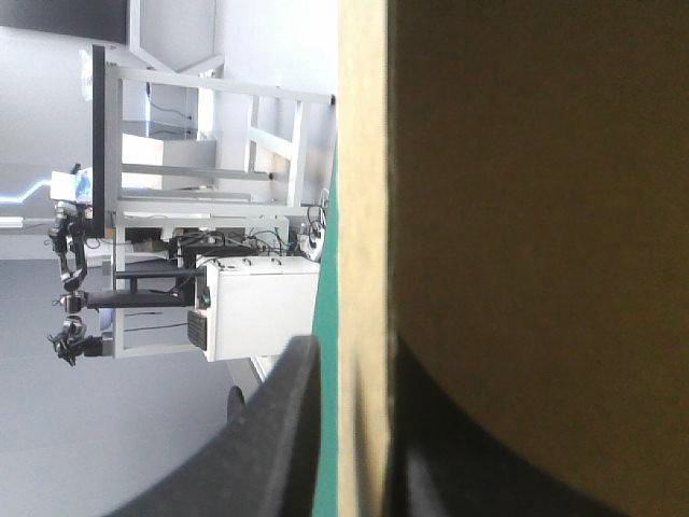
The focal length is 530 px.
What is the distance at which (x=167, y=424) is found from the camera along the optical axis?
312.1 centimetres

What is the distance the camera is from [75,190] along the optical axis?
2334 millimetres

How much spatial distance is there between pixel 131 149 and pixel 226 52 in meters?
1.121

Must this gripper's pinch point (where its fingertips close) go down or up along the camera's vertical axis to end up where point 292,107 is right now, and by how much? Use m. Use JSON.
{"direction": "up", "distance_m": 0.731}

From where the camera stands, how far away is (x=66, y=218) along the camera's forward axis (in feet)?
7.667

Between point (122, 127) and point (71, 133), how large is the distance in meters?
2.187

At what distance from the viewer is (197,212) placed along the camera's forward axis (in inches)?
102.09

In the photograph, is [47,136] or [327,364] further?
[47,136]

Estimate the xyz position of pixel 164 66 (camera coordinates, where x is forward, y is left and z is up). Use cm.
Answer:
(422.0, 138.8, 130.7)

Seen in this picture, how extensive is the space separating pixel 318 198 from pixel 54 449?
1.864m

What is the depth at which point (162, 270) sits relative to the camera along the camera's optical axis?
101.15 inches

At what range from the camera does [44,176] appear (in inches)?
158.31

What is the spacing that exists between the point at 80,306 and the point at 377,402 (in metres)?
2.692

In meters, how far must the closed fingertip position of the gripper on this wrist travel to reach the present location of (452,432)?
0.045

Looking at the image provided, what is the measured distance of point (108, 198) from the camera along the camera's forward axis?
2.255 metres

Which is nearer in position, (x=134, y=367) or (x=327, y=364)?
(x=327, y=364)

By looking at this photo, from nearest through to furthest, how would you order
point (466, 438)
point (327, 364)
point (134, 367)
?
point (466, 438) < point (327, 364) < point (134, 367)

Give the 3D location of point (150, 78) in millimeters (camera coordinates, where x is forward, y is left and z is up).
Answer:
(2179, 773, 626)

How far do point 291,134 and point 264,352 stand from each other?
1.234m

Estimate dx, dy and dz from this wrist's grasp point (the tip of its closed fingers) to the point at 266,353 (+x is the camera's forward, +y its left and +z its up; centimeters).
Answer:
(233.8, 34.3, -53.1)

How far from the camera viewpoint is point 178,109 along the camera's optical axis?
508.3 cm

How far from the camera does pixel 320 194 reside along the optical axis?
2711 mm

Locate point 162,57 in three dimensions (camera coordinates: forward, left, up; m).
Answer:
(4.225, 1.406, 1.376)

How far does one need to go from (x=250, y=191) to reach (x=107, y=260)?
113.6 centimetres

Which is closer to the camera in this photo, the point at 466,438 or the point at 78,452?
the point at 466,438

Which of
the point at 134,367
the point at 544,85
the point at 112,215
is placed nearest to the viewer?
the point at 544,85

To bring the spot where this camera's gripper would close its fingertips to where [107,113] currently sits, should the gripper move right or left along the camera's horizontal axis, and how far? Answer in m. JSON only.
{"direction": "left", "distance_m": 0.911}
